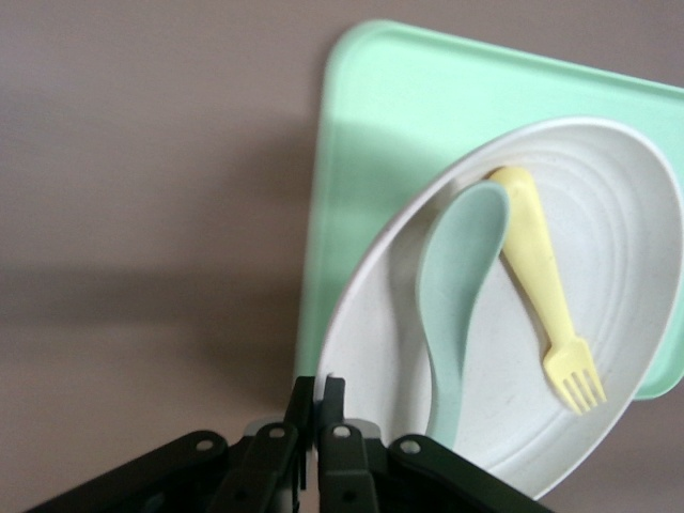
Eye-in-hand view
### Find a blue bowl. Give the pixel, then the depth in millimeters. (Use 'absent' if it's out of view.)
absent

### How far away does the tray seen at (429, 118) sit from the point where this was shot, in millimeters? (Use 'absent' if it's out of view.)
257

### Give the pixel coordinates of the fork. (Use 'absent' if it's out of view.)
(541, 278)

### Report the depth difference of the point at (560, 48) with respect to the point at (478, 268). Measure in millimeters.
105

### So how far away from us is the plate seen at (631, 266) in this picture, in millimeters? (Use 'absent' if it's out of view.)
202

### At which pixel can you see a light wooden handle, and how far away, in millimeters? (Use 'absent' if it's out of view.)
absent

